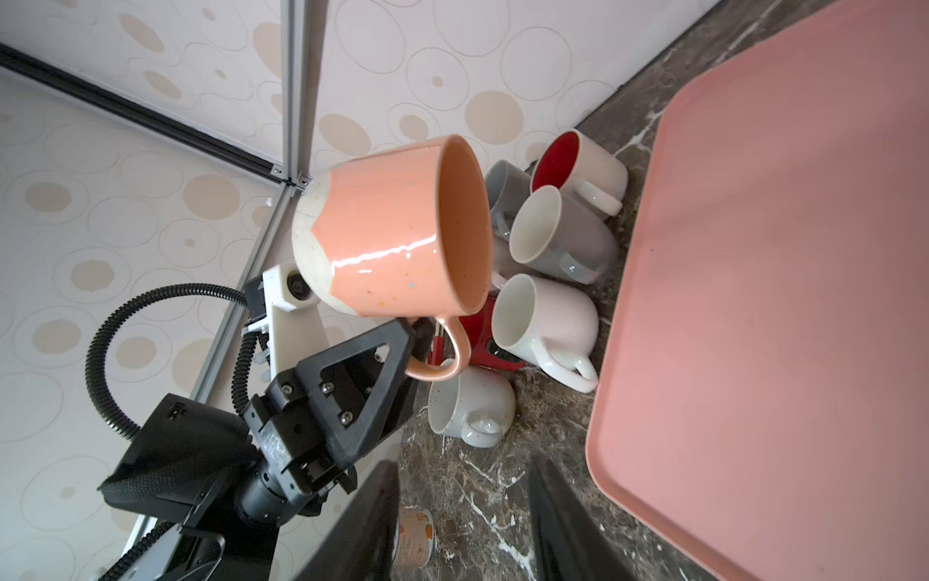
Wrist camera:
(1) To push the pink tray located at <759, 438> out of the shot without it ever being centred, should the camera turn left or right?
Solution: left
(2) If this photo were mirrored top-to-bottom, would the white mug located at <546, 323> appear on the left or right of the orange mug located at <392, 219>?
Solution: right
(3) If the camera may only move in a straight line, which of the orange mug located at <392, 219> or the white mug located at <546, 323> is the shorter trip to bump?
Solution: the orange mug
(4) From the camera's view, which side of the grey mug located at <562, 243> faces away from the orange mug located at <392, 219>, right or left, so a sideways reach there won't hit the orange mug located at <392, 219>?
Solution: right
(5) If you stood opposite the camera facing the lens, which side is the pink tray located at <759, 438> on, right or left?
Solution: left
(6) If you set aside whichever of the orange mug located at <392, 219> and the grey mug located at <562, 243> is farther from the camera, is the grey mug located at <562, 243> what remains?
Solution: no
